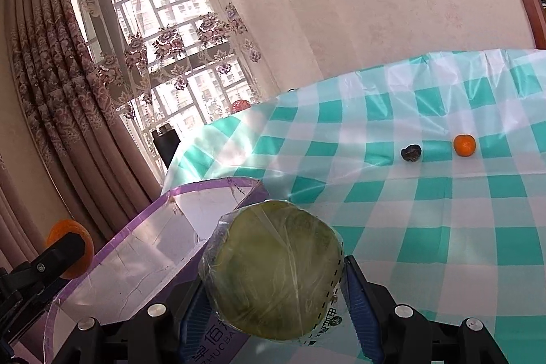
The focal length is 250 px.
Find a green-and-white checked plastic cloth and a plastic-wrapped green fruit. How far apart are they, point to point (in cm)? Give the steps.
Green-and-white checked plastic cloth: pixel (464, 259), depth: about 20.2 cm
Plastic-wrapped green fruit: pixel (273, 266), depth: about 10.0 cm
Gap in the image plane: about 19.2 cm
Depth gap = 20.2 - 10.0 = 10.2 cm
Total distance = sqrt(gap in the image plane^2 + depth gap^2) = sqrt(19.2^2 + 10.2^2) = 21.7 cm
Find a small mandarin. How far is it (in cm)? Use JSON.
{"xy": [464, 142], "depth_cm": 33.0}
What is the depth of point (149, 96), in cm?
93.6
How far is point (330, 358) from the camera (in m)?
0.185
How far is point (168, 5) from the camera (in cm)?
89.2
